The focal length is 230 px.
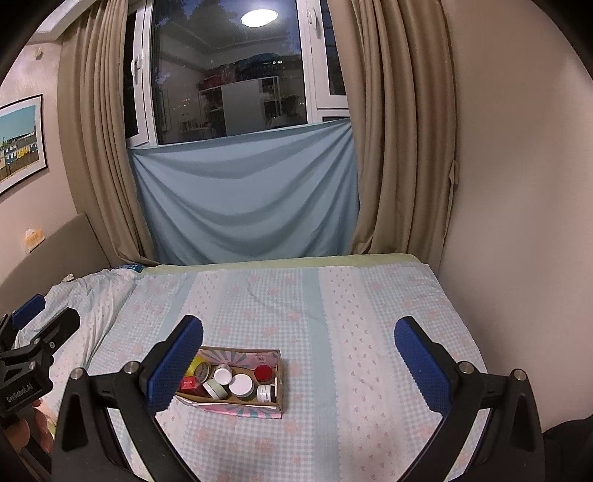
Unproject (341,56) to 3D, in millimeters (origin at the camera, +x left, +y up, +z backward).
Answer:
(-190, 826, -702)

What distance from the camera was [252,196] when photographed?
114.7cm

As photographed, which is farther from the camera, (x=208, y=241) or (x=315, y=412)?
(x=208, y=241)

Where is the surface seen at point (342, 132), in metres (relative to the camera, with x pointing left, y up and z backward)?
(-0.220, 0.567, -0.989)

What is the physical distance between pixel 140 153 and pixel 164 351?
138.2 centimetres

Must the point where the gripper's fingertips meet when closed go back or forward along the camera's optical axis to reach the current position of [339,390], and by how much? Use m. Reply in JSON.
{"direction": "forward", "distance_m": 0.408}

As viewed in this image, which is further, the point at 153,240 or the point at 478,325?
the point at 153,240

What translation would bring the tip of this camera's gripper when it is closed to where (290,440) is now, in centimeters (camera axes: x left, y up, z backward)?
(1.8, -43.2, -29.0)

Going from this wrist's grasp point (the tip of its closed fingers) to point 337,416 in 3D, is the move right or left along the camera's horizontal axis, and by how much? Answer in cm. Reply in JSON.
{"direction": "right", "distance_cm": 10.3}

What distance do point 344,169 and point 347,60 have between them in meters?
0.557

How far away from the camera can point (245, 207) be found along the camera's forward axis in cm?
117.5

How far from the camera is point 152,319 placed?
30.97 inches

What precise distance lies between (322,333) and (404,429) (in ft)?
1.355

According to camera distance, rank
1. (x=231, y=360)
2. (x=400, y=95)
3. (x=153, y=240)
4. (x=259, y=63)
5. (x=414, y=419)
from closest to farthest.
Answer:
(x=414, y=419), (x=231, y=360), (x=400, y=95), (x=259, y=63), (x=153, y=240)

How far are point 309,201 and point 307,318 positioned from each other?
0.632m

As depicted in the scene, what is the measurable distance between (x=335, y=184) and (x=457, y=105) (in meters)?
0.752

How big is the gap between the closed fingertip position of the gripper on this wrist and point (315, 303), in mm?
722

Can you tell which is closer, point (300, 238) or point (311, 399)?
point (311, 399)

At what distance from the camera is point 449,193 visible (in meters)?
0.863

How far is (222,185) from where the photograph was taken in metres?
1.108

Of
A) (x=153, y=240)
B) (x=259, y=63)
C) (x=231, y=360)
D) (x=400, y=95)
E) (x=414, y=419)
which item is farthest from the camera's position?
(x=153, y=240)

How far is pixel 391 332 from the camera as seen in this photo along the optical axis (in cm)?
67.9

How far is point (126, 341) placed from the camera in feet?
2.214

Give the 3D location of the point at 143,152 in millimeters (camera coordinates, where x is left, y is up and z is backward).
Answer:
(866, 555, -992)

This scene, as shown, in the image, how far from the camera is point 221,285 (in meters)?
0.957

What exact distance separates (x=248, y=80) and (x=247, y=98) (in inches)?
4.16

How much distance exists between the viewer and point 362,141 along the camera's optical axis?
860mm
